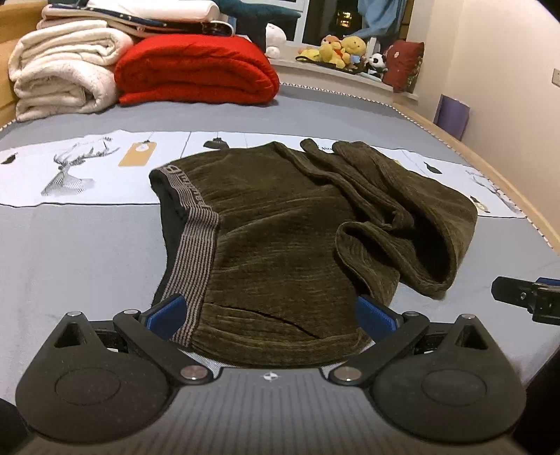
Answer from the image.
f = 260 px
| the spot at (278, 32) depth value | 112.0 cm. |
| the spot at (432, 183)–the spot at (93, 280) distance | 58.5 cm. |
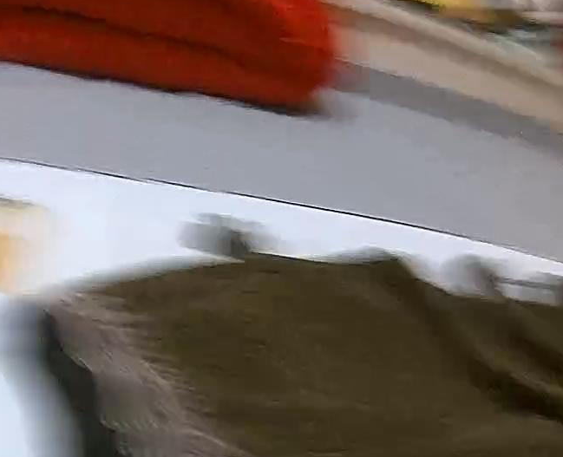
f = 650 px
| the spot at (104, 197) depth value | 46.1 cm. |
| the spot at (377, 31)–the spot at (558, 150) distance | 44.2 cm. |
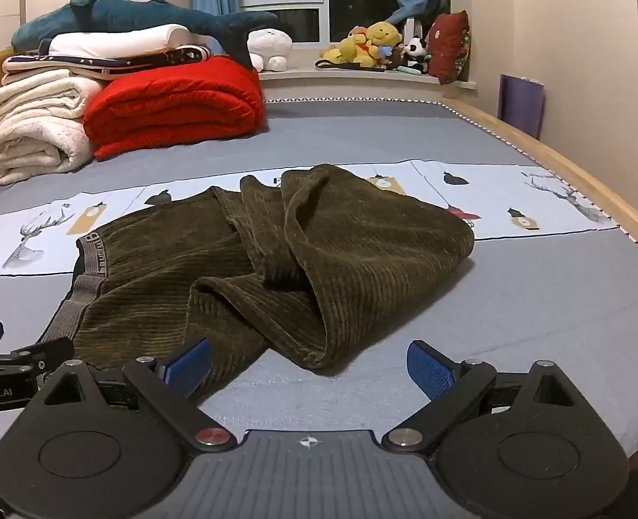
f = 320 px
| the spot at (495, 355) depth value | 29.0 cm. |
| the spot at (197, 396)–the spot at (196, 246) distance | 23.7 cm. |
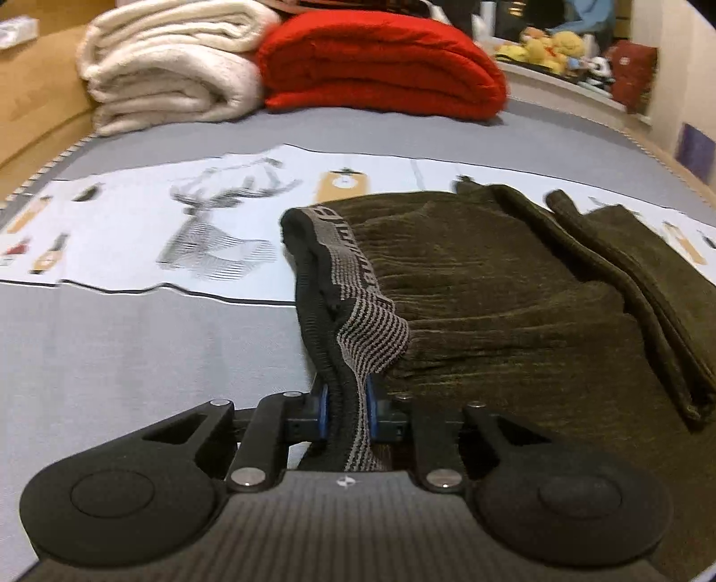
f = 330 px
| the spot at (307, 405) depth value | 10.3 cm. |
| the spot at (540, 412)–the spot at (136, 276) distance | 34.0 cm. |
